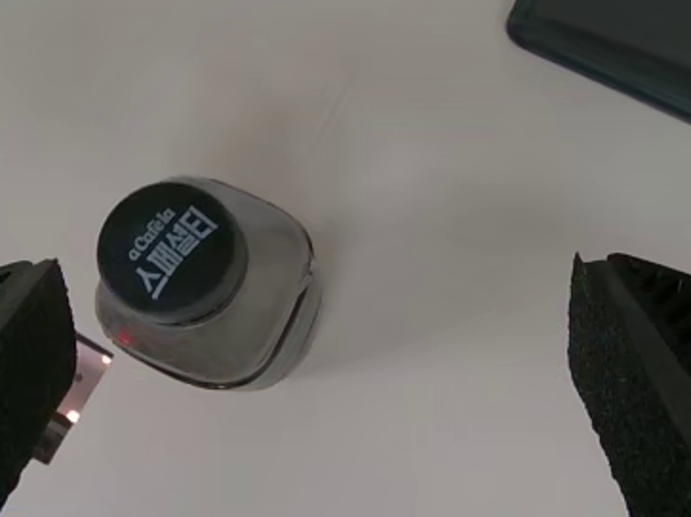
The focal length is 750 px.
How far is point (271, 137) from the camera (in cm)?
39.0
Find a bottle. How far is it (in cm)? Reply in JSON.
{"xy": [210, 293], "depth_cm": 20.7}
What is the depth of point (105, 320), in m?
0.239
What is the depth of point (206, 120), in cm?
39.2
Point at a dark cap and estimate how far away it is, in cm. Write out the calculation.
Position in the image: (172, 246)
Endpoints: (120, 202), (224, 305)
Size in the image = sqrt((224 - 120)^2 + (305 - 202)^2) = 146 px
True size: about 4.2 cm
Distance from the camera = focal length * true size / size in the image = 750 * 4.2 / 146 = 21.6 cm
